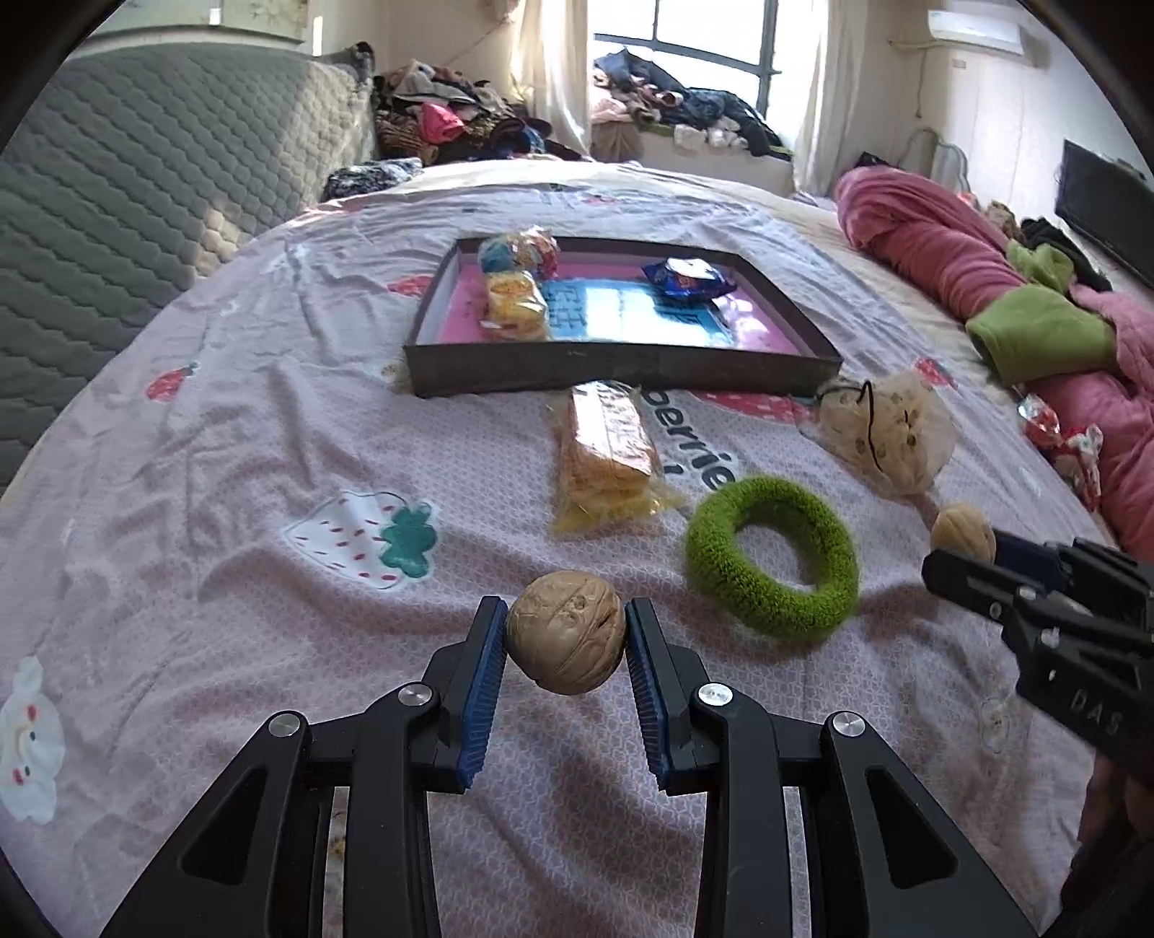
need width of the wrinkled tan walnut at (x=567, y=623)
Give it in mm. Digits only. 30
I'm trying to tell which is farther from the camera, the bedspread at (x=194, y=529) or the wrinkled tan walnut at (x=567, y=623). bedspread
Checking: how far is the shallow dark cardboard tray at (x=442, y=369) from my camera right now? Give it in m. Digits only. 0.255
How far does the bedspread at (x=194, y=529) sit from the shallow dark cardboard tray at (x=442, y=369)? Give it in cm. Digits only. 17.3
